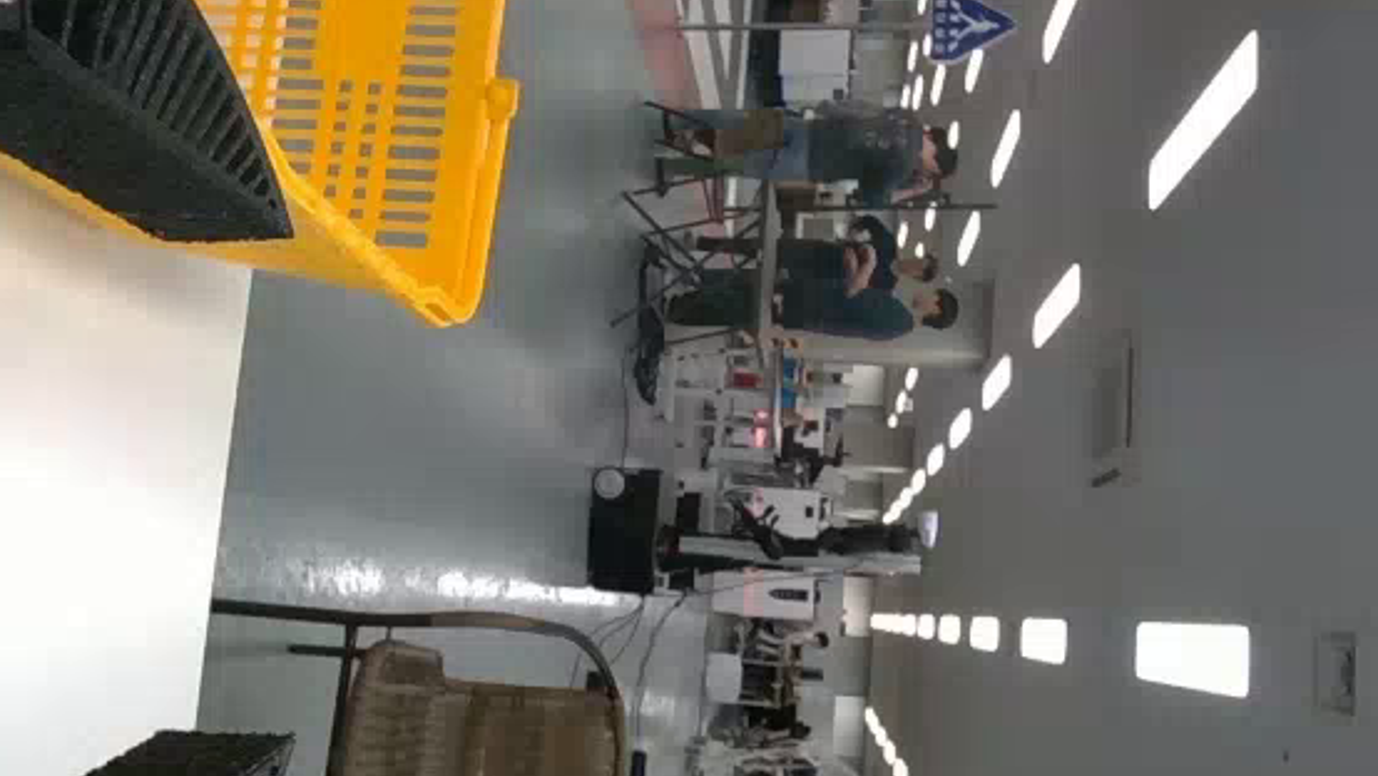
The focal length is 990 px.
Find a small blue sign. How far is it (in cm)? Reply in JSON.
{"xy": [968, 23], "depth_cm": 566.6}
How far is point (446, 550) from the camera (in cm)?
288.4
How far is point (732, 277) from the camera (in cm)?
571.1
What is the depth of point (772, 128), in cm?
541.5
